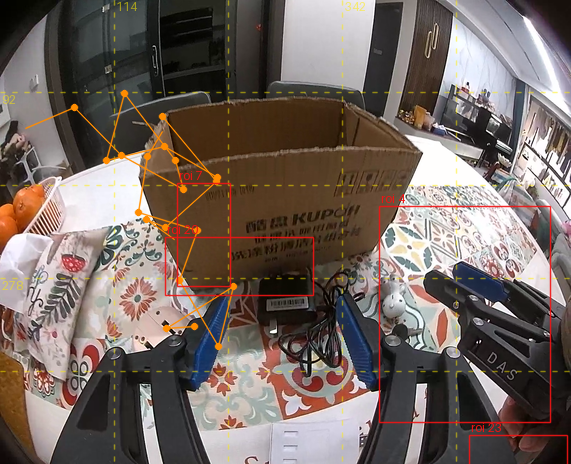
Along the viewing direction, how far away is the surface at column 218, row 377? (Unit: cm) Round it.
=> Estimated at 17 cm.
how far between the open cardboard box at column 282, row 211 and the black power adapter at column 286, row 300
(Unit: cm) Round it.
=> My estimate is 8 cm.
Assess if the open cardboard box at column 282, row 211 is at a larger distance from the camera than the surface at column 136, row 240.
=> Nope.
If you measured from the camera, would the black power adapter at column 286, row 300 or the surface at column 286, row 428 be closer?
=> The surface at column 286, row 428 is closer.
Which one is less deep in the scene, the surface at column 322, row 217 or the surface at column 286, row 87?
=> Closer: the surface at column 322, row 217
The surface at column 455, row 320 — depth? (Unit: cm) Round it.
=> Roughly 20 cm from the viewpoint.
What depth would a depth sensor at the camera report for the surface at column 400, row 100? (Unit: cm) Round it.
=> I'd estimate 197 cm.
